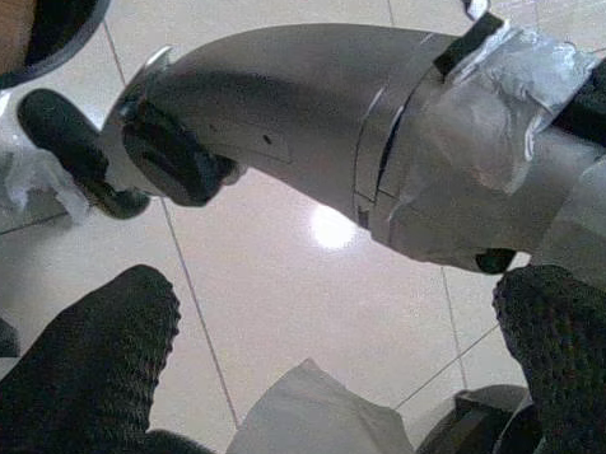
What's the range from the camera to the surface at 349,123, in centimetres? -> ~19.1cm
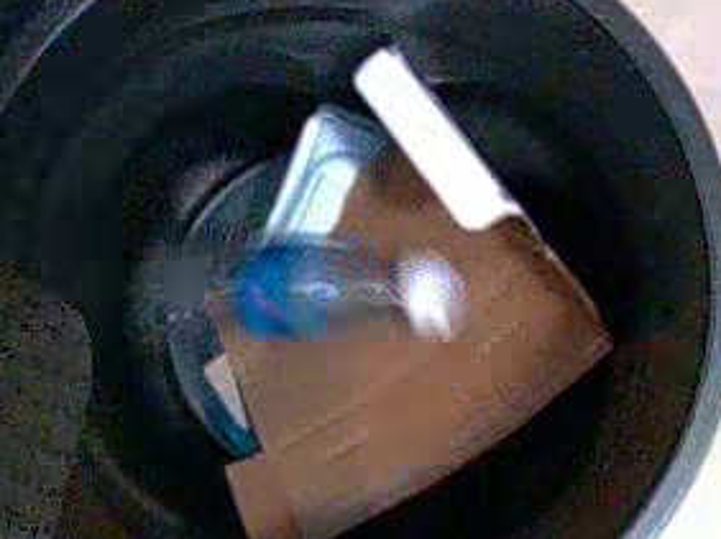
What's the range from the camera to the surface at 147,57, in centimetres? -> ~38.6cm
